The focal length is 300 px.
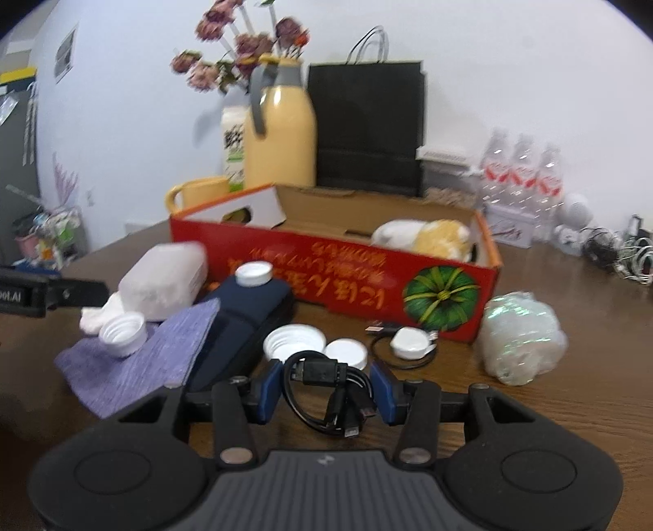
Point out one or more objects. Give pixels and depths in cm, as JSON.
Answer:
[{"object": "box", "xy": [339, 282], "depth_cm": 24.8}]

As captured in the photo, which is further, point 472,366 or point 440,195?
point 440,195

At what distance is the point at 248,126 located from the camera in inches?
18.40

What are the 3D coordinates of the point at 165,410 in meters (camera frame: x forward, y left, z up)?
(0.071, 0.045, -0.032)

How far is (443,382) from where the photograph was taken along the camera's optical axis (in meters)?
0.193

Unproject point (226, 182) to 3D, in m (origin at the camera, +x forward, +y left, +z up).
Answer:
(0.503, 0.183, 0.203)

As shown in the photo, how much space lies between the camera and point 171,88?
753 millimetres

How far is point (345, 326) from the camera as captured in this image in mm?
248

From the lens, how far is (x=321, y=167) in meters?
0.598

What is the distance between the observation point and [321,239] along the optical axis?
23.4 centimetres

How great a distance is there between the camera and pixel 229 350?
0.582ft

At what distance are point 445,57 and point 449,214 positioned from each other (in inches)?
16.64

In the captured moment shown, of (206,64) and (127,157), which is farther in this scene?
(127,157)

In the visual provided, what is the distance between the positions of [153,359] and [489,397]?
17.9 cm

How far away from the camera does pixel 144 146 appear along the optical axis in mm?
905

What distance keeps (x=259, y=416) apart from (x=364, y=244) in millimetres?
160

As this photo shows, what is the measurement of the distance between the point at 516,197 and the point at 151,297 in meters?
0.639
